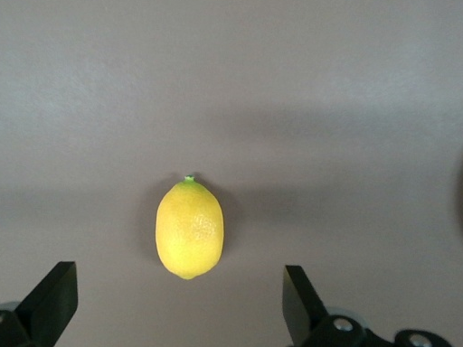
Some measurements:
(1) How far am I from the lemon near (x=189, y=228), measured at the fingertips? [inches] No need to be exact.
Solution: 5 inches from the fingertips.
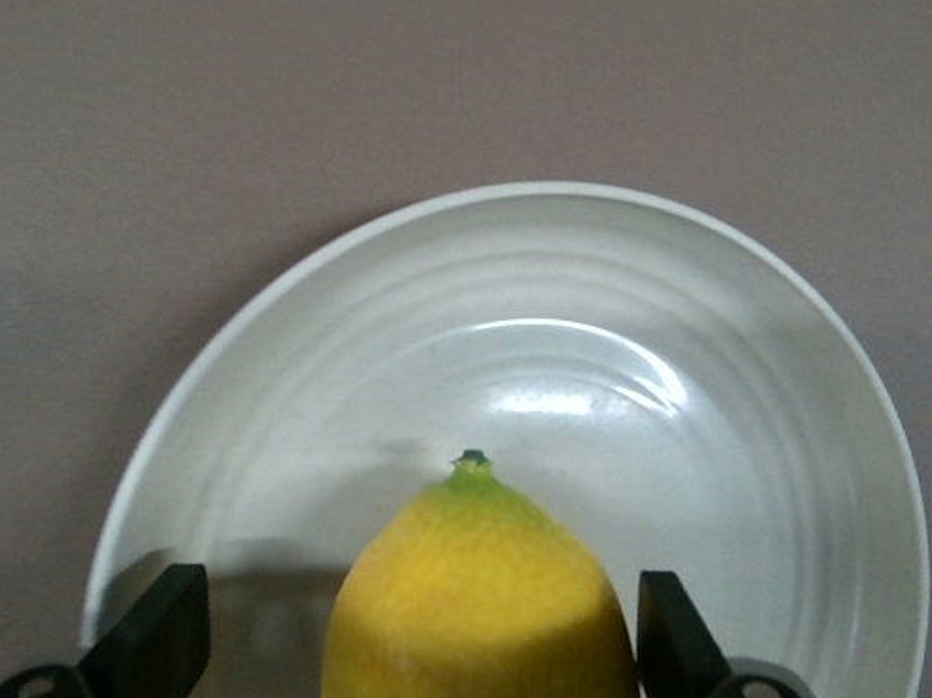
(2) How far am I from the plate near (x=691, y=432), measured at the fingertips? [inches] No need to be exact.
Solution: 3 inches from the fingertips.
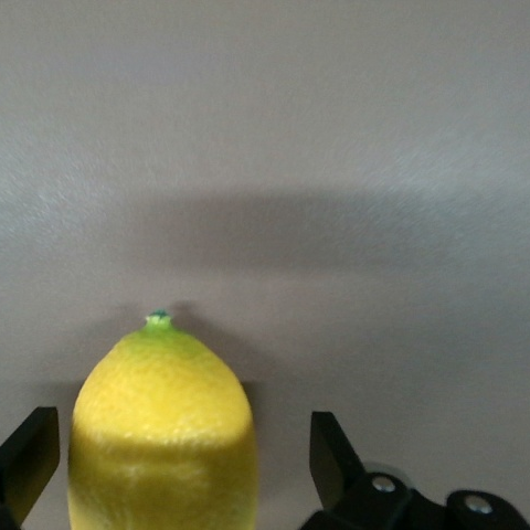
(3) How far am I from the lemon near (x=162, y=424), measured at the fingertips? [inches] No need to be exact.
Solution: 2 inches from the fingertips.
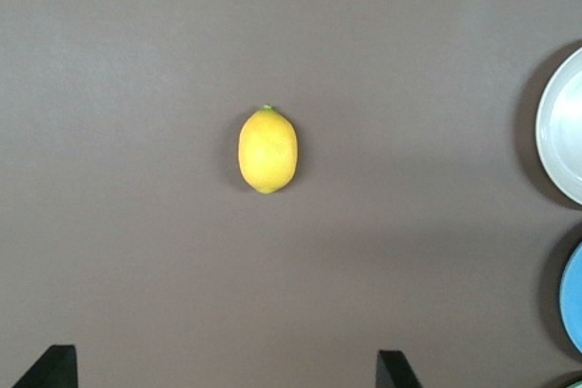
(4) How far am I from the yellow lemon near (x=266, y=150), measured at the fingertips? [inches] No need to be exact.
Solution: 14 inches from the fingertips.
